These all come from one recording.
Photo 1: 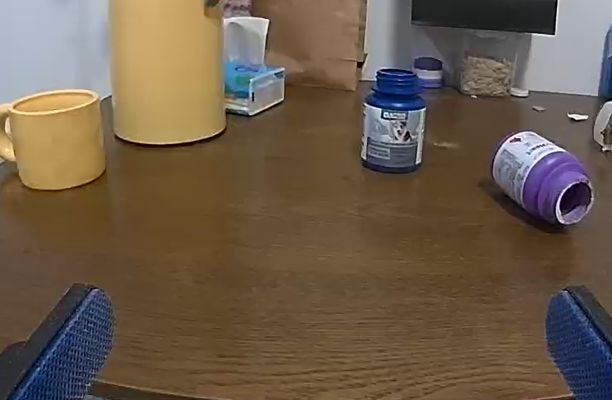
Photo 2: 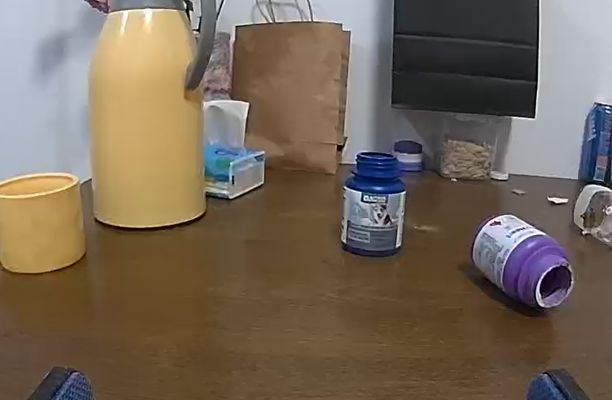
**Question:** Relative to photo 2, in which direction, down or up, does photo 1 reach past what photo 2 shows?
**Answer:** down

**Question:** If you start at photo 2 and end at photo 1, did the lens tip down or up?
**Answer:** down

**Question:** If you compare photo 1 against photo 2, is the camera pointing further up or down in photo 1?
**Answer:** down

